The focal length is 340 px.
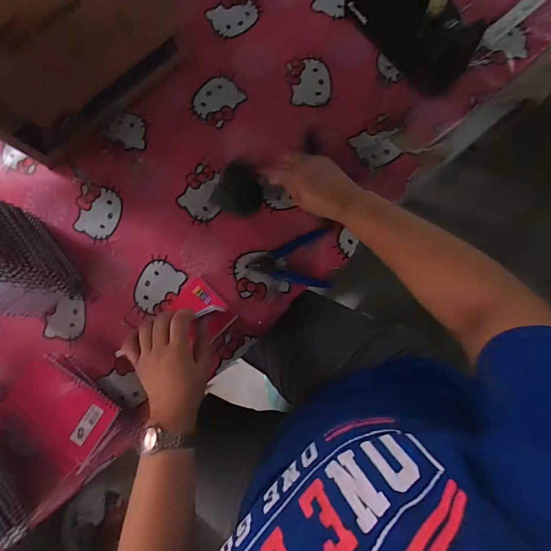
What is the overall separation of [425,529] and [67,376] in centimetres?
45.1

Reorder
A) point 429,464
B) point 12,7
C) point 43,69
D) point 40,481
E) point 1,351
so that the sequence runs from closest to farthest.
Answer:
point 429,464 < point 12,7 < point 43,69 < point 40,481 < point 1,351

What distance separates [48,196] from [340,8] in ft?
1.769

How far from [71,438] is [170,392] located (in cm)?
16.6

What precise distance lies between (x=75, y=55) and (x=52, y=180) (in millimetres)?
195

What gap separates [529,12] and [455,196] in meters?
0.750

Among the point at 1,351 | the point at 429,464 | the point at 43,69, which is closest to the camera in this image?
the point at 429,464

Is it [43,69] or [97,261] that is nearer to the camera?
[43,69]

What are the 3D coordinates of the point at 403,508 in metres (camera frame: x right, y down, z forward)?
(0.077, 0.139, 0.204)

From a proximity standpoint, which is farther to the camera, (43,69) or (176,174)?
(176,174)

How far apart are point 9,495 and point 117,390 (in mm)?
186

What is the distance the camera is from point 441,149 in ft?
1.639

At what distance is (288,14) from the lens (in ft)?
1.780

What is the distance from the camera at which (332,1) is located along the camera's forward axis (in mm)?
536

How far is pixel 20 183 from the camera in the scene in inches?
20.54

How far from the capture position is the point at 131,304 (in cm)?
50.6

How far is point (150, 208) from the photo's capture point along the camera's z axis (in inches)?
20.63

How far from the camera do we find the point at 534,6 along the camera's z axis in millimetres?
515

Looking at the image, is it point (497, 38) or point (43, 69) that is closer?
point (43, 69)

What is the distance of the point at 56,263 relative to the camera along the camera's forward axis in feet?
1.558

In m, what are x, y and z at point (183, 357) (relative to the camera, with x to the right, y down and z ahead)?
(-0.106, 0.094, 0.393)

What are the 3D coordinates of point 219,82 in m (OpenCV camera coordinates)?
(-0.089, -0.305, 0.537)

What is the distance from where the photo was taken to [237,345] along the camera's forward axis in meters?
0.491
